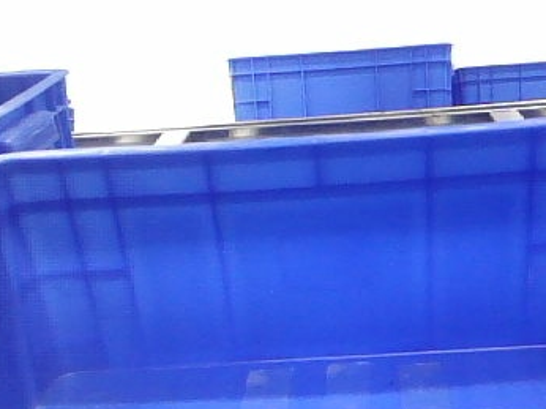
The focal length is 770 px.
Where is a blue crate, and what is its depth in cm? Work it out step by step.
Pixel: (396, 76)
Edge pixels: (232, 90), (450, 75)
Span in pixels = √((450 - 232)² + (90 - 75)²) = 219 px
Real span ≈ 40.4 cm
Depth = focal length × real span / span in pixels = 770 × 40.4 / 219 = 142.0 cm
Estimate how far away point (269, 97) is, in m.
1.443
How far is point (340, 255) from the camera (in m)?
0.506
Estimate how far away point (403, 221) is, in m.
0.496
